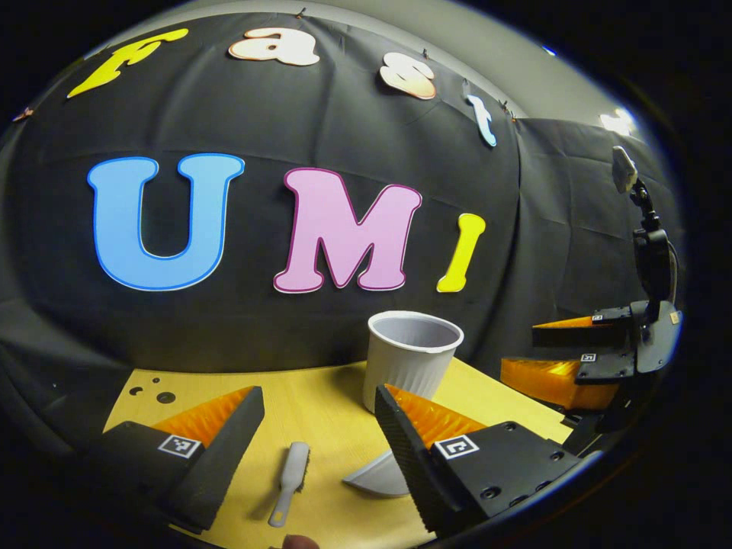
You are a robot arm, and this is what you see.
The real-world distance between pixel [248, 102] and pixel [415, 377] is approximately 738 millimetres.
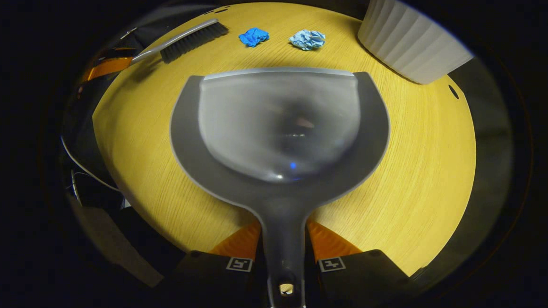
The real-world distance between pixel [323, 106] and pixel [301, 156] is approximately 70 millimetres.
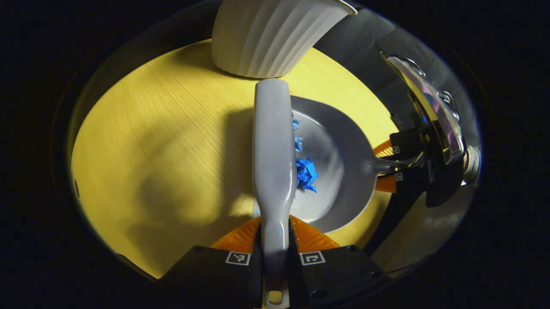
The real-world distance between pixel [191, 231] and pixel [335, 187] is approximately 237 millimetres.
